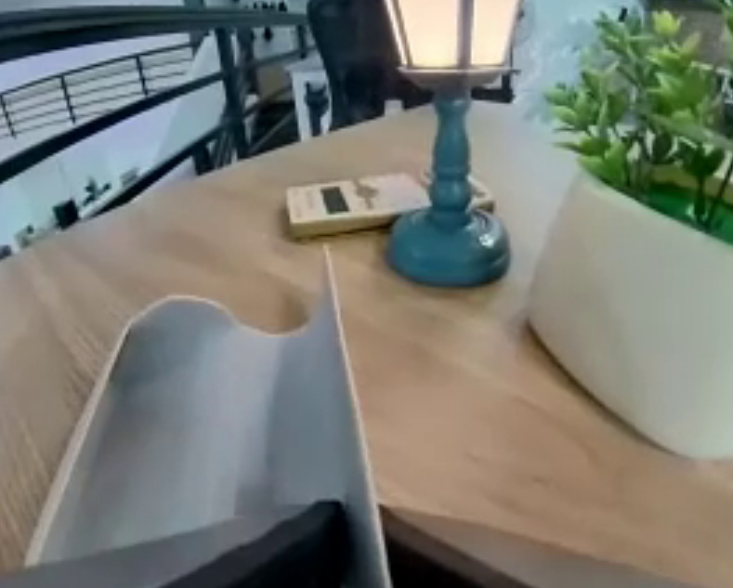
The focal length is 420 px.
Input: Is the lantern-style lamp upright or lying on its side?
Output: Upright
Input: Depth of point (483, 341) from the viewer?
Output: 192 millimeters
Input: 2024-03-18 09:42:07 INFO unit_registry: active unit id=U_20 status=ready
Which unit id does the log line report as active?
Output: The active unit id is U_20.
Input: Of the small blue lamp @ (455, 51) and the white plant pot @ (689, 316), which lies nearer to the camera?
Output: the white plant pot
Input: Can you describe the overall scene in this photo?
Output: A wooden table holds a lantern-style lamp, a leafy green plant in a white pot, and a pale rectangular device with a small dark display. A grey curved, scoop-like piece extends over the table from the bottom of the view. Dark railings and a dark chair can be seen in the background.
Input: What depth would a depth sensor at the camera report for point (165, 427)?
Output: 139 millimeters
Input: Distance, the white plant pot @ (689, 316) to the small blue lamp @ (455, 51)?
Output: 142 millimeters
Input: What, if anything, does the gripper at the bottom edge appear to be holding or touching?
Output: A grey, curved, scoop-like piece
